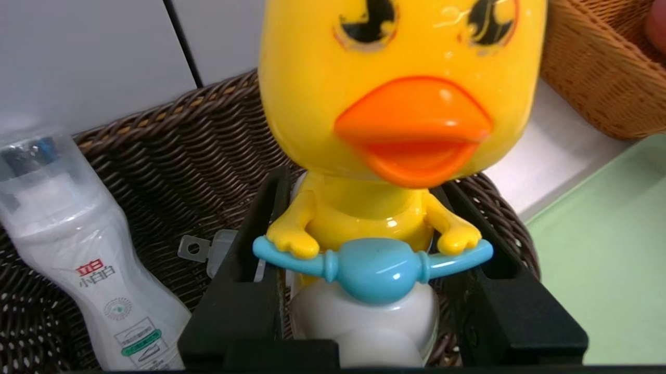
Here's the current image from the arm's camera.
I'd like the distance from the camera to the duck toy at (395, 119). No need to be exact. Don't use digits.
Six centimetres

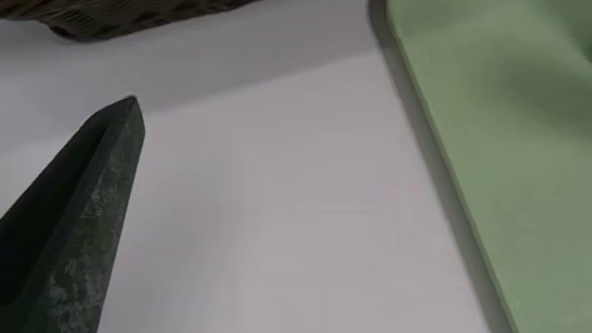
I'd like the distance from the camera to the spot at (100, 59). No need to be exact. Don't use digits.
Thirty-three centimetres

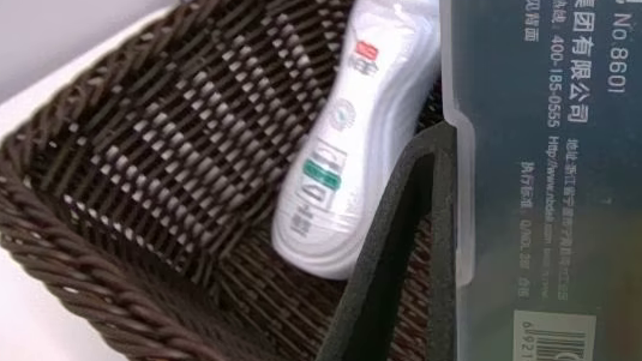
I'd like the distance from the camera to the grey case at (581, 103). No need to be exact. Don't use digits.
Ten centimetres

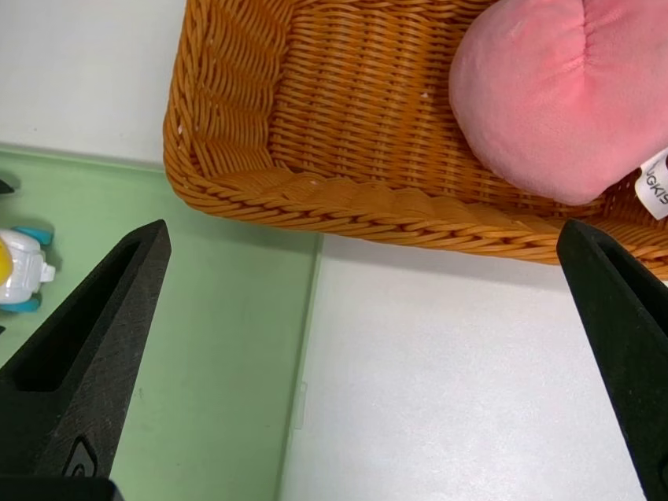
I'd like the distance from the camera to the tray at (204, 287). No need to be exact. Don't use digits.
Thirty-five centimetres

